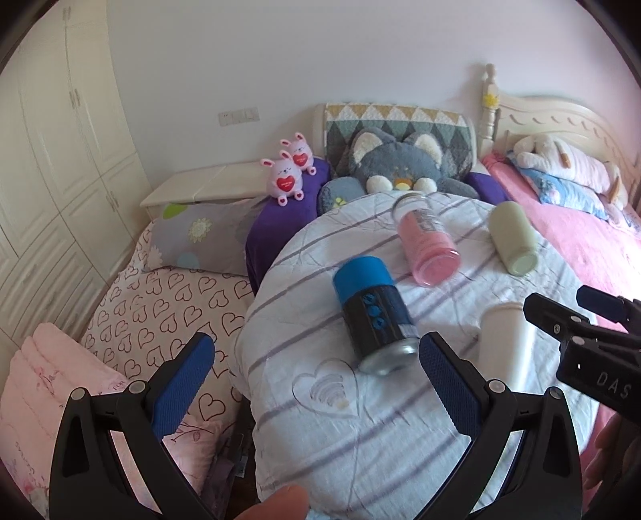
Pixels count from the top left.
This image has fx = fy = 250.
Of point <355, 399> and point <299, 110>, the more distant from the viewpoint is point <299, 110>.
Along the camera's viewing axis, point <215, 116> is 115.0 centimetres out.
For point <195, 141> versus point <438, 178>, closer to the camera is point <438, 178>.
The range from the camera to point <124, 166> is 127.2 centimetres.
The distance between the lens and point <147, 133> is 124.1 centimetres.
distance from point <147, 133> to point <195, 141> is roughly 43.6 centimetres
